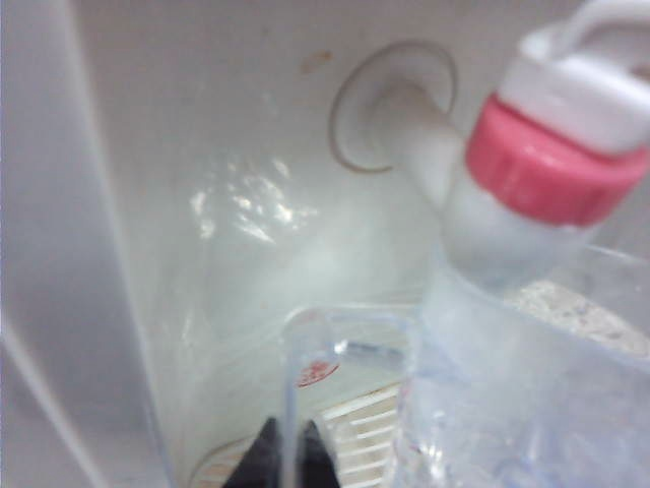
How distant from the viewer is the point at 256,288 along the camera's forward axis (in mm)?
101

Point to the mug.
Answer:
(528,408)

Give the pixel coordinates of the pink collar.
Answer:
[554, 168]

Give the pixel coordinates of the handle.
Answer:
(296, 347)
